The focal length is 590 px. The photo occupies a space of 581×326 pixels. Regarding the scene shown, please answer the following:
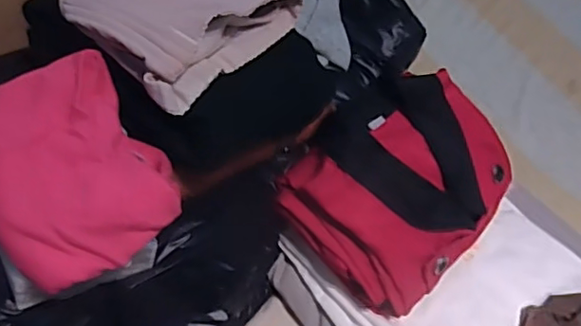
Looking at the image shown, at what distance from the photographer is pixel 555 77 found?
0.813 meters

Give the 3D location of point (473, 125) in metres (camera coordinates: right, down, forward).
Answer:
(0.165, -0.036, 0.558)

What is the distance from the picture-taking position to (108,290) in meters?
0.382

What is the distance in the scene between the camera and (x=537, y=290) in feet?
1.900

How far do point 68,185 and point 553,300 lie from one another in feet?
1.515

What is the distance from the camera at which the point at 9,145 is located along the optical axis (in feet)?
1.109

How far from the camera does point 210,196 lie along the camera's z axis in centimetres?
45.0

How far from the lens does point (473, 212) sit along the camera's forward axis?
1.738 feet

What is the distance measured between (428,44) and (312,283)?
403mm

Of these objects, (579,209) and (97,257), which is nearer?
(97,257)

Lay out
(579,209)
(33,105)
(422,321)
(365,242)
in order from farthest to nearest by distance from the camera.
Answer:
(579,209) > (422,321) > (365,242) > (33,105)

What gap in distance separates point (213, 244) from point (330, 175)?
0.364ft

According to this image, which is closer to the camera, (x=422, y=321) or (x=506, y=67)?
(x=422, y=321)

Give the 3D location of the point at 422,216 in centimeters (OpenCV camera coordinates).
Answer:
(10.5, 4.2, 49.7)

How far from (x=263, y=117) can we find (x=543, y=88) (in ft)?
1.518

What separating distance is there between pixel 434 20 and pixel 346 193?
43.3 centimetres

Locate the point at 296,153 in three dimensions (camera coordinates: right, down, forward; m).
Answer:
(0.004, -0.009, 0.544)

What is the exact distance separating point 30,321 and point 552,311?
44.9 cm

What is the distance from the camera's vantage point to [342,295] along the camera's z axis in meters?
0.520

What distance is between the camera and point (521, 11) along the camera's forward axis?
0.839 metres

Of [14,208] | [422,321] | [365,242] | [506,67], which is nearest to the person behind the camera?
[14,208]

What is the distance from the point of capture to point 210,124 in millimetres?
410

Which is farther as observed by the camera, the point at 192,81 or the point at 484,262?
the point at 484,262
